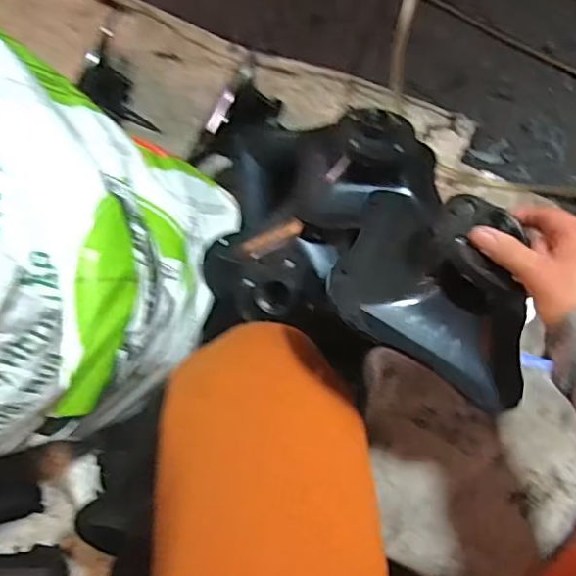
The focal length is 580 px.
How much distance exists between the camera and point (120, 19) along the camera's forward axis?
1.03 metres

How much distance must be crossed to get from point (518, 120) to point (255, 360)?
65.8cm

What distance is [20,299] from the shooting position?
36.7 cm

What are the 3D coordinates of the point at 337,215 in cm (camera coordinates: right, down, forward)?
(6.6, -8.3, 69.5)

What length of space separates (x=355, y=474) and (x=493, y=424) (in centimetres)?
15.2

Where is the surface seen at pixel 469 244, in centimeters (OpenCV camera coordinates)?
(13.6, -3.1, 41.1)

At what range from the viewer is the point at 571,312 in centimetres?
35.9

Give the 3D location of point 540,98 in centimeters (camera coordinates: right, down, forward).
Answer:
(41.6, -30.7, 91.2)

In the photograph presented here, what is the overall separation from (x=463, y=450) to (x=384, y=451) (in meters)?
0.08

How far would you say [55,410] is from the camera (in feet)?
1.64

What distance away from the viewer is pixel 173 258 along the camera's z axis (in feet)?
1.99

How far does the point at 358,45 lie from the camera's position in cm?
97.2

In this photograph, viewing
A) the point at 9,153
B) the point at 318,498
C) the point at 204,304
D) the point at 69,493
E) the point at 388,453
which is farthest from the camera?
the point at 69,493

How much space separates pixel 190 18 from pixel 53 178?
2.308 feet

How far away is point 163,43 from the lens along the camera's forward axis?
3.348ft

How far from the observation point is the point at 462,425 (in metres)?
0.54

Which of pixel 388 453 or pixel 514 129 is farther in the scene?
pixel 514 129

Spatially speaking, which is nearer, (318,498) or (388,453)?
(318,498)

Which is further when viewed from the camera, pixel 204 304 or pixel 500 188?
pixel 500 188

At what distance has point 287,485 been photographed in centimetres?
48.6

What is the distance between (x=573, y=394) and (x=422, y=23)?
2.512 ft

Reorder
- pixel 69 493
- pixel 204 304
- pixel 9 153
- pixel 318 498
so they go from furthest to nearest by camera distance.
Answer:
pixel 69 493 → pixel 204 304 → pixel 318 498 → pixel 9 153

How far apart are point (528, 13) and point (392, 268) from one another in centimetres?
77.3
